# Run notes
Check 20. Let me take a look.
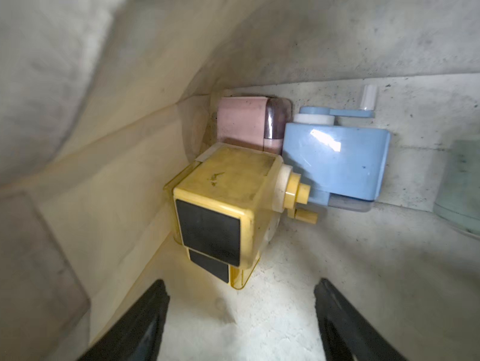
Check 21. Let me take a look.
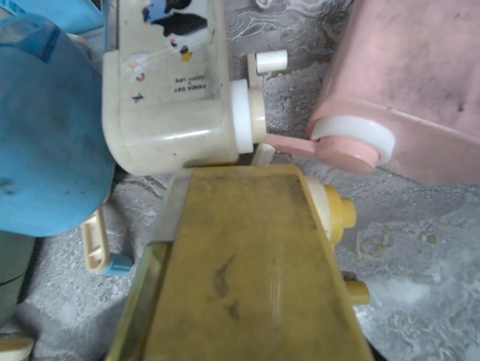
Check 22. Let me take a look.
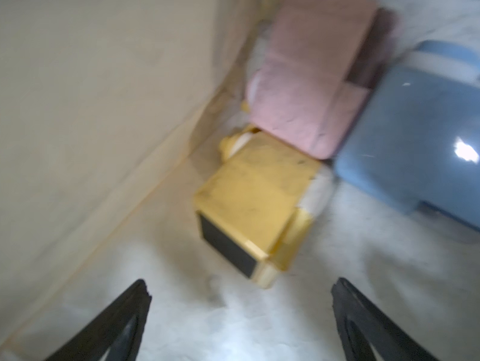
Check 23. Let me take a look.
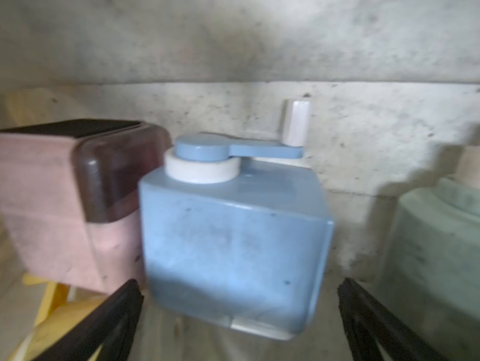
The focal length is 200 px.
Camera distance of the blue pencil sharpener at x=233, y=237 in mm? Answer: 81 millimeters
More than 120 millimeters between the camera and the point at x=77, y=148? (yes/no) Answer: no
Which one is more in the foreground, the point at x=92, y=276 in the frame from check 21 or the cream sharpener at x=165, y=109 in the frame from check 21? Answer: the cream sharpener at x=165, y=109 in the frame from check 21
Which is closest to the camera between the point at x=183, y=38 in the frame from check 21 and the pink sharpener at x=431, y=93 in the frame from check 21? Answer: the pink sharpener at x=431, y=93 in the frame from check 21
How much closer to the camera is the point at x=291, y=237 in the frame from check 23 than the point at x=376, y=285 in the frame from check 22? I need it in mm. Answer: 51 millimeters
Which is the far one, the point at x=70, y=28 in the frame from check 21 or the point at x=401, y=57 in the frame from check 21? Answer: the point at x=70, y=28 in the frame from check 21
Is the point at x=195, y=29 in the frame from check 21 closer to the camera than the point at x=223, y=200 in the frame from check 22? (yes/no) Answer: yes
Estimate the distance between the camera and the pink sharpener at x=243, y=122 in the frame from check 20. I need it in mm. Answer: 188 millimeters
